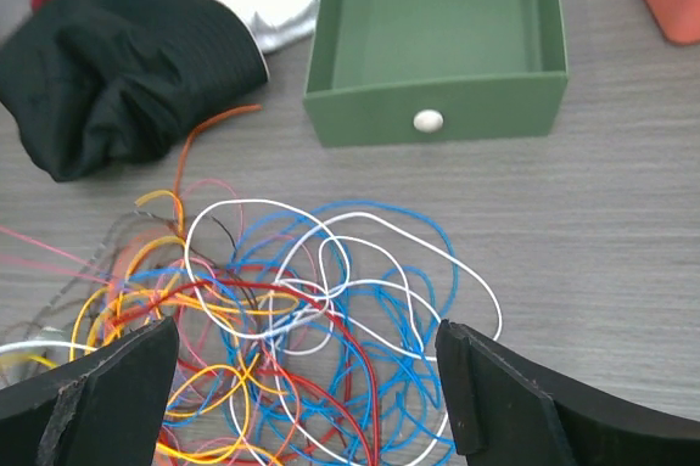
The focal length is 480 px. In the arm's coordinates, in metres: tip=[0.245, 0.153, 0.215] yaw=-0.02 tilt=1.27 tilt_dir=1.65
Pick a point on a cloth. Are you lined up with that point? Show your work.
Cloth: pixel (112, 72)
Going straight down, the gripper lands at: (391, 407)
Offset right in the picture: about -0.226 m
Offset up in the picture: about 0.289 m
Picture right, in the arm's axes = (cos(yaw), sin(yaw)) = (cos(-0.02), sin(-0.02)) = (1.000, -0.020)
Picture up, in the arm's axes = (-sin(yaw), cos(yaw)) = (0.020, 1.000)
Move = offset right * picture right + offset up * picture up = -0.226 * (1.000, -0.020) + 0.289 * (0.020, 1.000) = (-0.220, 0.294) m
Goal = tip + move = (0.245, 0.153) + (-0.220, 0.294) = (0.025, 0.447) m
Length of the move = sqrt((-0.220)^2 + 0.294^2) = 0.367 m
Lined up (within 0.02 m)? 0.367 >= 0.02, so no
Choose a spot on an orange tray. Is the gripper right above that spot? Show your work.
Orange tray: pixel (677, 5)
Going straight down, the gripper lands at: (391, 407)
Offset right in the picture: about 0.225 m
Offset up in the picture: about 0.275 m
Picture right, in the arm's axes = (cos(yaw), sin(yaw)) = (cos(-0.02), sin(-0.02)) = (1.000, -0.020)
Picture up, in the arm's axes = (-sin(yaw), cos(yaw)) = (0.020, 1.000)
Move = offset right * picture right + offset up * picture up = 0.225 * (1.000, -0.020) + 0.275 * (0.020, 1.000) = (0.231, 0.271) m
Goal = tip + move = (0.245, 0.153) + (0.231, 0.271) = (0.476, 0.424) m
Length of the move = sqrt(0.231^2 + 0.271^2) = 0.356 m
Lined up (within 0.02 m)? 0.356 >= 0.02, so no
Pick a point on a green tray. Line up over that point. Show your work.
Green tray: pixel (466, 56)
Going straight down, the gripper lands at: (391, 407)
Offset right in the picture: about 0.080 m
Offset up in the picture: about 0.290 m
Picture right, in the arm's axes = (cos(yaw), sin(yaw)) = (cos(-0.02), sin(-0.02)) = (1.000, -0.020)
Picture up, in the arm's axes = (-sin(yaw), cos(yaw)) = (0.020, 1.000)
Move = offset right * picture right + offset up * picture up = 0.080 * (1.000, -0.020) + 0.290 * (0.020, 1.000) = (0.086, 0.288) m
Goal = tip + move = (0.245, 0.153) + (0.086, 0.288) = (0.331, 0.441) m
Length of the move = sqrt(0.086^2 + 0.288^2) = 0.301 m
Lined up before the move (within 0.02 m)? 0.301 >= 0.02, so no
